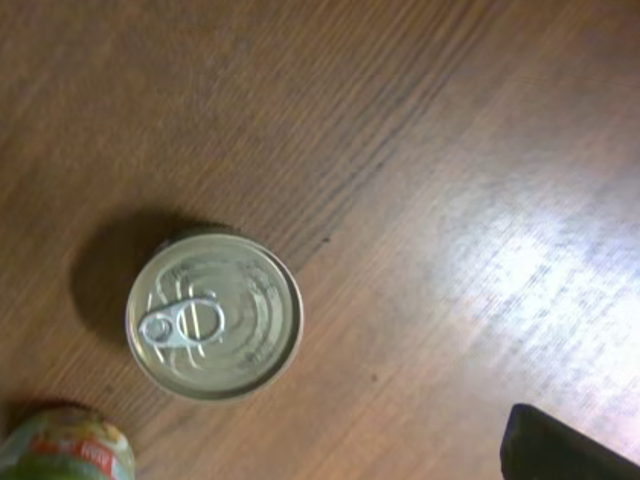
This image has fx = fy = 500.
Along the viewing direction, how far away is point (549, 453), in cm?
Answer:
Point (549, 453) sits about 8.4 centimeters away.
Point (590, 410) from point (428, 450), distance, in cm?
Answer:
They're about 9.7 centimeters apart.
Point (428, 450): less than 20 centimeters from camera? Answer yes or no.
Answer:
no
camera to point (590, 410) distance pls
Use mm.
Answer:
It's 304 millimeters away.
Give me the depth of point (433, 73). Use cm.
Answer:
24.6 centimeters.
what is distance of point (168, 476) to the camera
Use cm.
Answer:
25.1 centimeters from the camera.
